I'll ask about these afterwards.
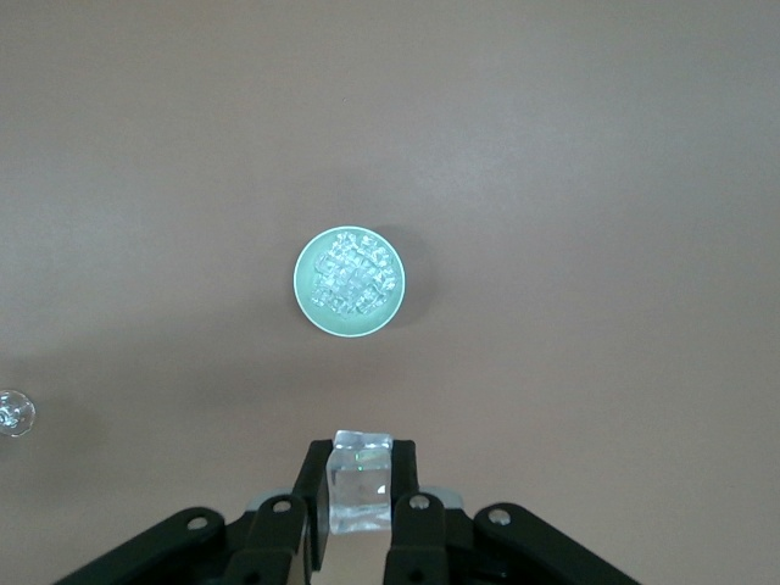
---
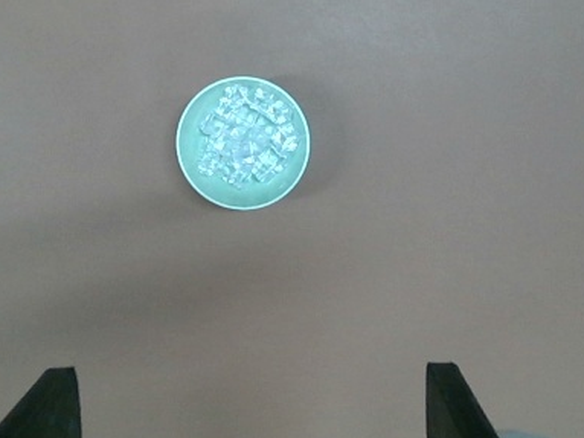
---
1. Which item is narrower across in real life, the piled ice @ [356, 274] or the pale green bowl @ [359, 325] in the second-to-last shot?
the piled ice
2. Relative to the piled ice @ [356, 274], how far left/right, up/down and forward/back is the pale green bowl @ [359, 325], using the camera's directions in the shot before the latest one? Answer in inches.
right by 0.1 inches, then down by 2.5 inches, then back by 0.0 inches
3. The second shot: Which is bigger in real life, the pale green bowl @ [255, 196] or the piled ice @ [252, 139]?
the pale green bowl
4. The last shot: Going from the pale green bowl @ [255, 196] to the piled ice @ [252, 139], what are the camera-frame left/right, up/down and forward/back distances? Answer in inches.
left by 0.1 inches, then up by 2.3 inches, then forward by 0.1 inches
